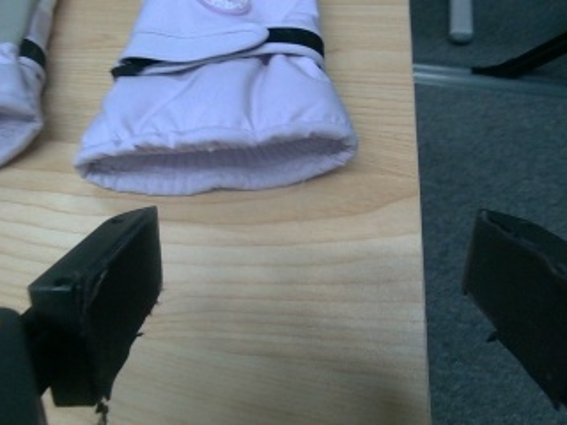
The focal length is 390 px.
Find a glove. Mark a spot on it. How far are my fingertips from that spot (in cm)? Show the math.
Where the fingertips would meet: pixel (304, 234), depth ≈ 11.2 cm
Glove: pixel (224, 115), depth ≈ 14.9 cm
Forward = object depth − fingertip depth = 14.9 − 11.2 = 3.7 cm
Right of the fingertips ≈ -2.8 cm
Down from the fingertips ≈ -4.4 cm
Straight-line distance = √(forward² + right² + down²) = √(3.7² + (-2.8)² + (-4.4)²) = 6.4 cm
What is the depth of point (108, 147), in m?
0.151
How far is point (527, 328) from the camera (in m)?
0.074
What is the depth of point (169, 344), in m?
0.132
